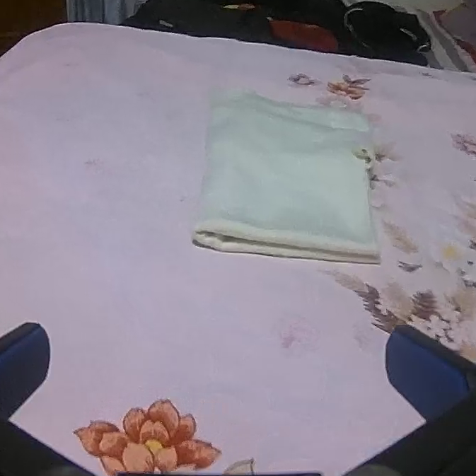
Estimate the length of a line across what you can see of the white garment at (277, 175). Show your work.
Real size ≈ 16.9 cm
Edges: (206, 168), (369, 184)
Size in the image = √((369 - 206)² + (184 - 168)²) = 164 px
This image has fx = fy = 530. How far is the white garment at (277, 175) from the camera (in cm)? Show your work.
Distance = focal length · real size / size in the image = 530 · 16.9 / 164 = 54.6 cm
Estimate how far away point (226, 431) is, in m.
0.337
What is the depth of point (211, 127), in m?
0.596
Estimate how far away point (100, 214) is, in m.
0.517
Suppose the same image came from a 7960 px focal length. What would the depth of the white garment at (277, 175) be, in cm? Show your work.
Distance = focal length · real size / size in the image = 7960 · 16.9 / 164 = 820.3 cm
